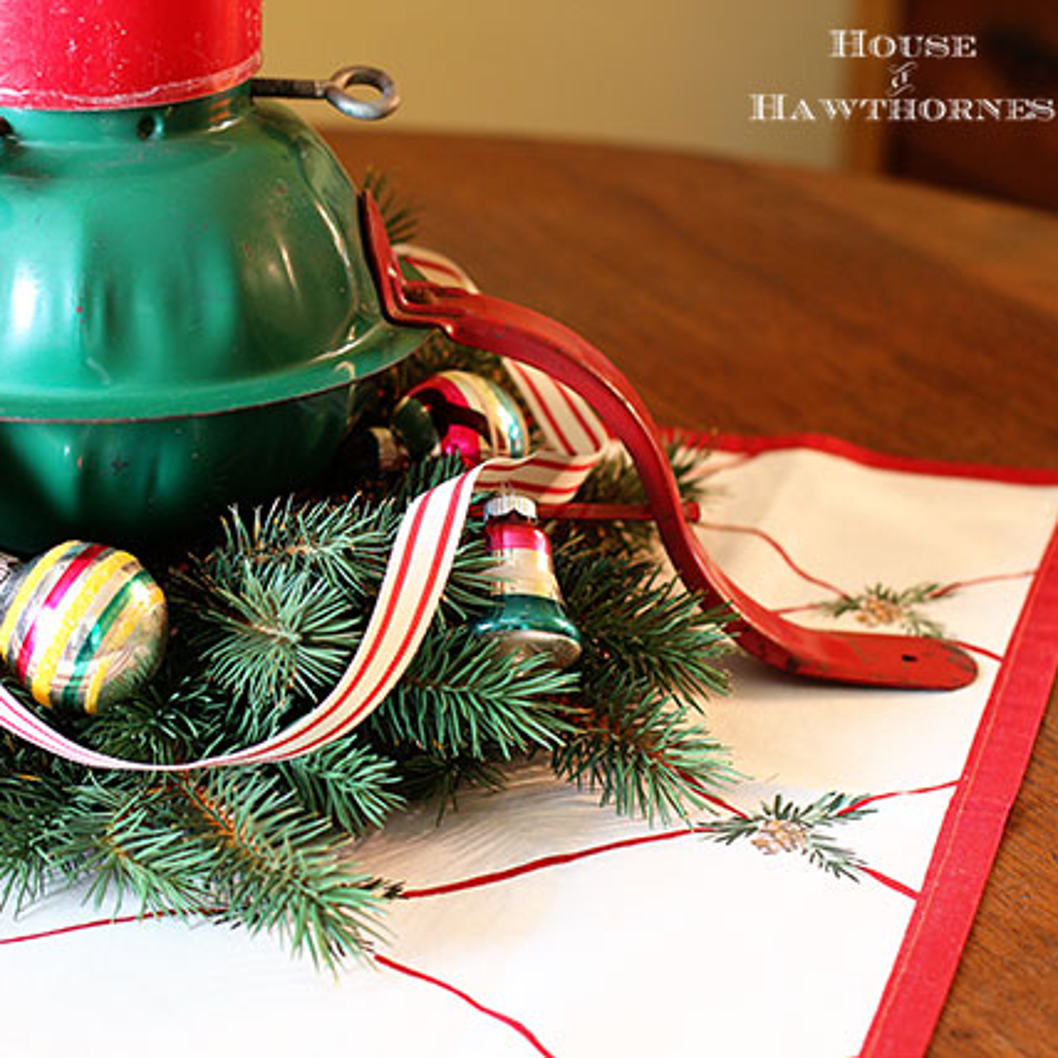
Input: Need depth of the red metal leg @ (657, 479) from the camera.
Output: Around 39.0 in
Input: The green metal rim — depth?
Output: Around 35.1 in
Input: What's the camera's distance to the striped glass ornament @ (78, 623)?
Output: Around 34.6 in
